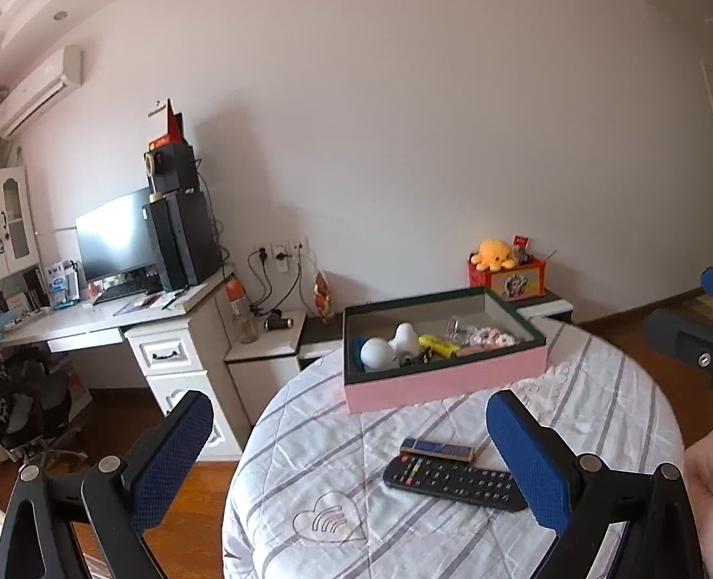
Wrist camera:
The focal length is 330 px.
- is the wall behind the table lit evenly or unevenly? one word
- unevenly
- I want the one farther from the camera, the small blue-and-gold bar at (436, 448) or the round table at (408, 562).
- The small blue-and-gold bar.
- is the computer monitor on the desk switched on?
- yes, screen's lit
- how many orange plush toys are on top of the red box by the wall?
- just one
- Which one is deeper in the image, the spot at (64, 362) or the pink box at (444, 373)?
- The spot at (64, 362).
